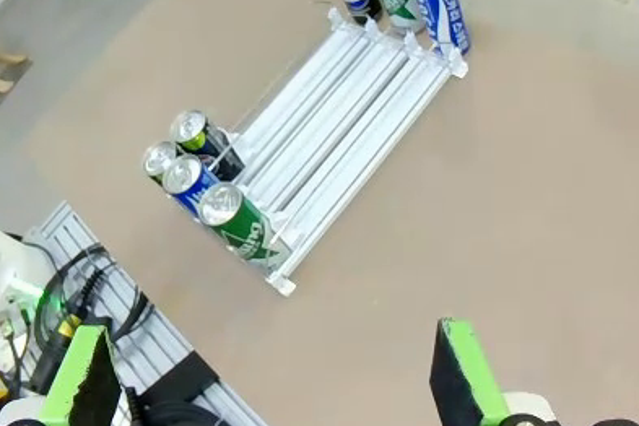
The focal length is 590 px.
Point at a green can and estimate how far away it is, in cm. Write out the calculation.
Pixel: (230, 215)
Endpoints: (228, 243), (259, 212)
Apparent size = √((259 - 228)² + (243 - 212)²) = 44 px
Actual size ≈ 4.7 cm
Depth = focal length · actual size / apparent size = 590 · 4.7 / 44 = 63.0 cm
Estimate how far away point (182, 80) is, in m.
1.007
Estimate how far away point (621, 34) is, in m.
1.715
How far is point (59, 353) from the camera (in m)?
0.925
